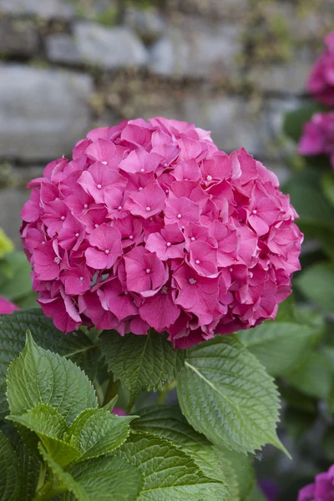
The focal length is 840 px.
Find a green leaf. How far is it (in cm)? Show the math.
Location: (229, 395)
Edge pixels: (196, 346), (284, 451)
Span in the image = √((284 − 196)² + (451 − 346)²) = 137 px
Actual span ≈ 8.8 cm
Depth = focal length × actual span / span in the image = 840 × 8.8 / 137 = 54.0 cm
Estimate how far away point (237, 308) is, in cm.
49.1
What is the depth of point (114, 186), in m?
0.488
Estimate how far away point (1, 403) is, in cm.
50.0
